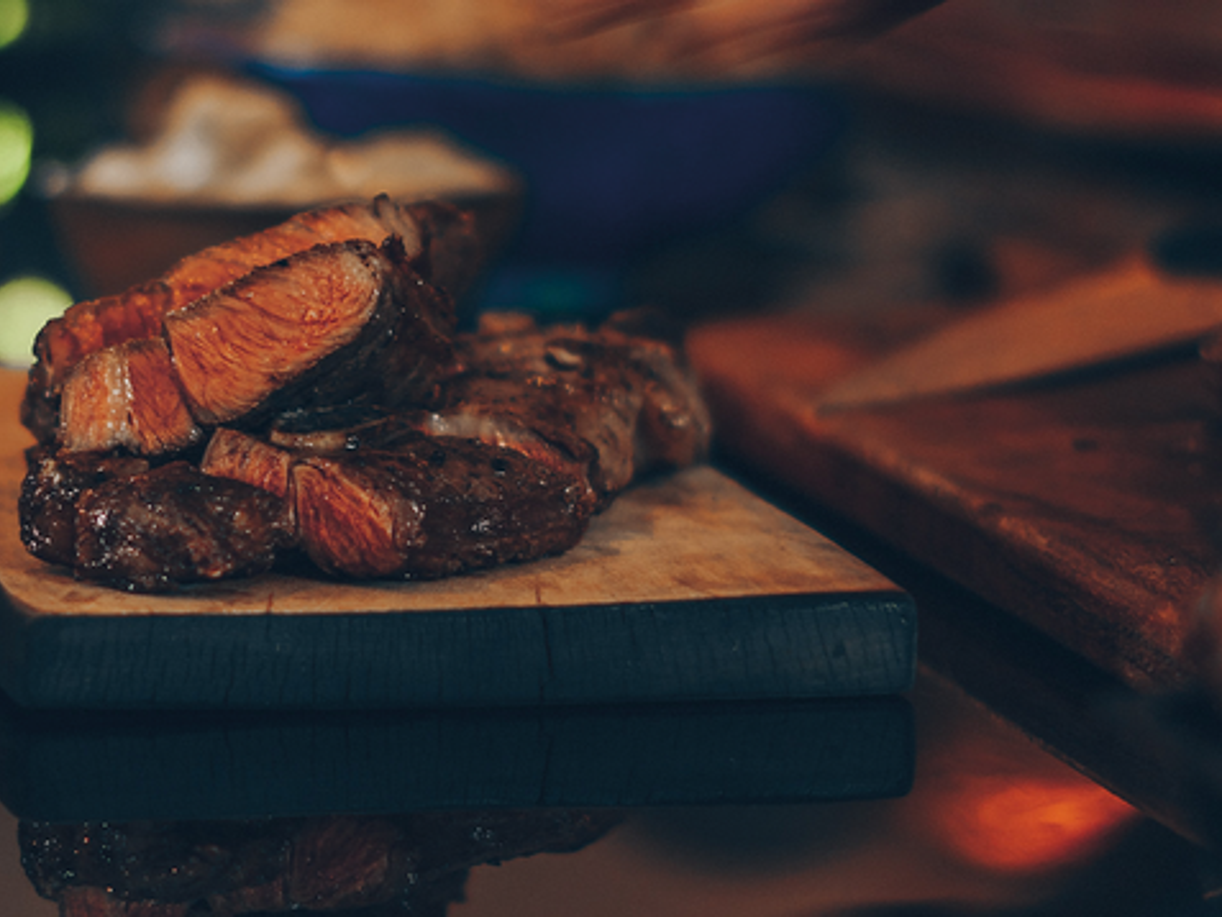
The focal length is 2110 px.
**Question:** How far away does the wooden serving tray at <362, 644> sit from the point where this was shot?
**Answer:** ~18.5 in.

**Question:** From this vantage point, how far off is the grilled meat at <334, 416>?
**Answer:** ~20.8 in.

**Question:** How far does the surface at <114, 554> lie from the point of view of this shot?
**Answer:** ~18.9 in.

